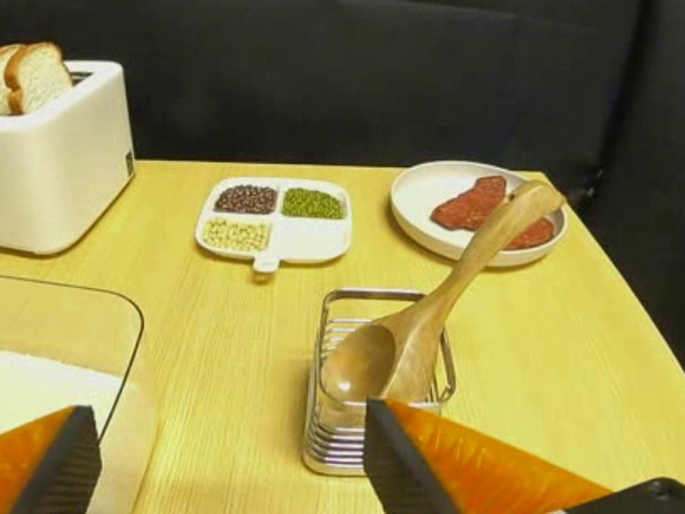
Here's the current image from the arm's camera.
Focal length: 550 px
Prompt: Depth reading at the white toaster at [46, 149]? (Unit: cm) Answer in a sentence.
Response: The scene depth at the white toaster at [46, 149] is 41.6 centimeters.

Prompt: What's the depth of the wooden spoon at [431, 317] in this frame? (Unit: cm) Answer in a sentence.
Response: The estimated depth of the wooden spoon at [431, 317] from the camera is 29.9 centimeters.

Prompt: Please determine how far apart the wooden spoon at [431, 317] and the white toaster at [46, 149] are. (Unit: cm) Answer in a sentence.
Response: The white toaster at [46, 149] lies at a distance from the wooden spoon at [431, 317] of about 36.4 centimeters.

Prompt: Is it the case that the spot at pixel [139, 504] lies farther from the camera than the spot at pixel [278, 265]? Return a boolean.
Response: false

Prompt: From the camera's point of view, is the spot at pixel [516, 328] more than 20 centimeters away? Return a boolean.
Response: true

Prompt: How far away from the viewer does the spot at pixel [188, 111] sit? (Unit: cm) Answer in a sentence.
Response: The spot at pixel [188, 111] is at a depth of 72.2 centimeters.

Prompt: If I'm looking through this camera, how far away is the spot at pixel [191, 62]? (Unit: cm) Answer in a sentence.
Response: The camera is separated from the spot at pixel [191, 62] by 67.7 centimeters.

